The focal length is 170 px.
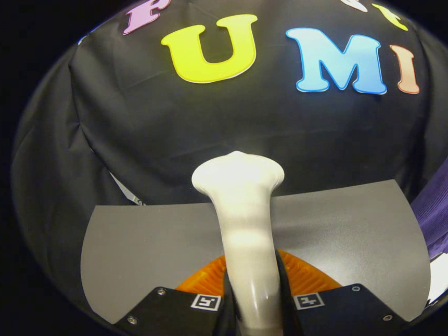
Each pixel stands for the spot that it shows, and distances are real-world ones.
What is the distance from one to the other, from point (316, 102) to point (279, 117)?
151 mm

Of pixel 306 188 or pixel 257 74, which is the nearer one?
pixel 257 74

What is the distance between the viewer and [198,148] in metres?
0.654

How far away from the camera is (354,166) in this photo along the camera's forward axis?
0.607m

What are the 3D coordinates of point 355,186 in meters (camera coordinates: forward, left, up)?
(0.178, -0.174, -0.026)

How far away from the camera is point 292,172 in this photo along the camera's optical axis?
2.239 feet

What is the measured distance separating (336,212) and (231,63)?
0.559 meters

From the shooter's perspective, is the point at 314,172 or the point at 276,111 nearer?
the point at 276,111

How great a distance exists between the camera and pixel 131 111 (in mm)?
550

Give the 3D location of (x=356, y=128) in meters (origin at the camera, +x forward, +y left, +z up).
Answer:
(0.508, -0.504, 0.193)

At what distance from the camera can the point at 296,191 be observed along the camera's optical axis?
28.85 inches

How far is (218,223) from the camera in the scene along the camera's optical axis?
0.625 feet

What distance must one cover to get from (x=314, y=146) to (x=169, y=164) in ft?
1.961

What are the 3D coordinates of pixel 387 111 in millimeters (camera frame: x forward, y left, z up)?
(409, -633, 294)

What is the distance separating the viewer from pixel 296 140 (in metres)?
0.596

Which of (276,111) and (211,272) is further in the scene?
(276,111)

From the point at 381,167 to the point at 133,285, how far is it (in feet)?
3.307

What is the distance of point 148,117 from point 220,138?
29.6cm

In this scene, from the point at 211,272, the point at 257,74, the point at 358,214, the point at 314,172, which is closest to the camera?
the point at 211,272

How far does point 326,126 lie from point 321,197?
494mm

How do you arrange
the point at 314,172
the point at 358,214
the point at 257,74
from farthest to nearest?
the point at 314,172, the point at 257,74, the point at 358,214

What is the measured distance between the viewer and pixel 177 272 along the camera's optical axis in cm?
15.3

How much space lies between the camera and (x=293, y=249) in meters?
0.144
